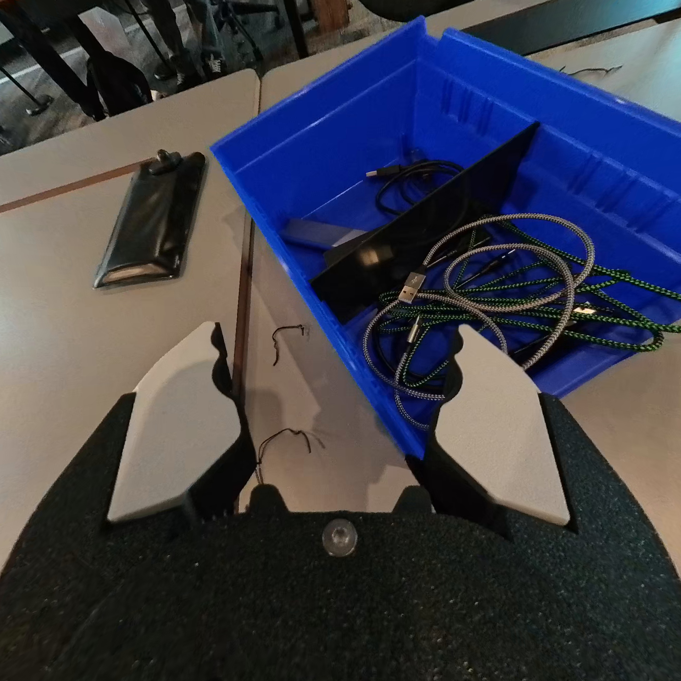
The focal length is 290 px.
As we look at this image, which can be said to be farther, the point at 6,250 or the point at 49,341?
the point at 6,250

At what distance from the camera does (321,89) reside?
0.242m

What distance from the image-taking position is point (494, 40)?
36.8cm

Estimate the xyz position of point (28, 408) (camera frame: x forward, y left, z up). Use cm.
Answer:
(29.8, 32.5, -7.0)

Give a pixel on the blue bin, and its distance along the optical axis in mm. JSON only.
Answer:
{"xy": [331, 121], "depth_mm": 262}

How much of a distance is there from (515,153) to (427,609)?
0.885 ft

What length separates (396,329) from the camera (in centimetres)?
22.8

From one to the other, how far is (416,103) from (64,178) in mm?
556

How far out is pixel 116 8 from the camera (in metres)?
2.562

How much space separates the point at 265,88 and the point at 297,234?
333 millimetres

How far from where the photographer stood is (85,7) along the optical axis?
113.3 cm

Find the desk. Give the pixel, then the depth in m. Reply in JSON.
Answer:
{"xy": [55, 331], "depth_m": 0.333}

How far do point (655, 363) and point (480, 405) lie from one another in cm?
21.6

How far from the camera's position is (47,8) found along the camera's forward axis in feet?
3.687

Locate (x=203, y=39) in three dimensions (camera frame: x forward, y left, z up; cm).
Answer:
(180.3, 86.5, 189.7)

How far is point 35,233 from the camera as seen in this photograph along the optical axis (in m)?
0.421

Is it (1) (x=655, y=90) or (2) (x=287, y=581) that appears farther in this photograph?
(1) (x=655, y=90)

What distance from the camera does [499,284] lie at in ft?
0.780

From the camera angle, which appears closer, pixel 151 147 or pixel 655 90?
pixel 655 90
